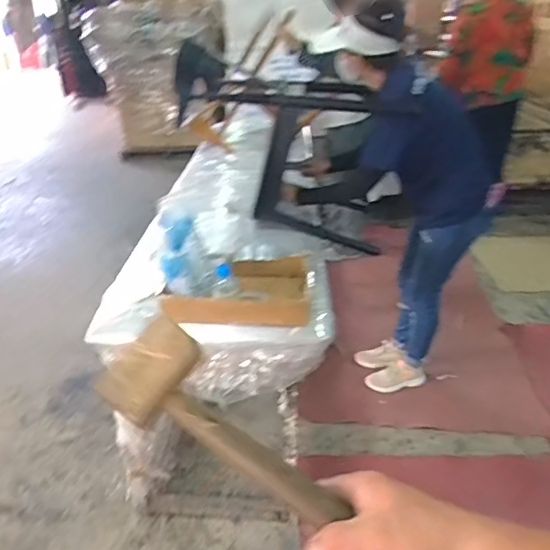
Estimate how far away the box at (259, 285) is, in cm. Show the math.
Edges: (160, 304), (308, 290)
Physical size ~ 38.4 cm
Size in pixels = sqrt((308 - 160)**2 + (304 - 290)**2) = 149 px
Focal length ~ 520 px
Depth = focal length * physical size / size in pixels = 520 * 38.4 / 149 = 134.0 cm
